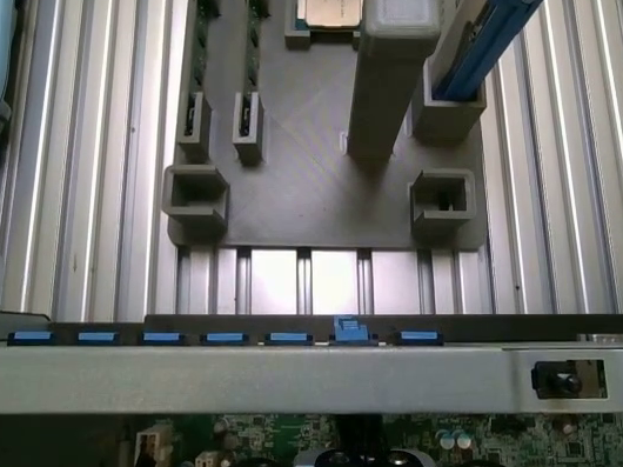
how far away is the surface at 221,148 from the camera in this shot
0.315m
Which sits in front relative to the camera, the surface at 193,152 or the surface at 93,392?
the surface at 93,392
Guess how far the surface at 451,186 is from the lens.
0.280m
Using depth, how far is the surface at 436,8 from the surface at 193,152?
0.178m
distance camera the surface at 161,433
0.248m
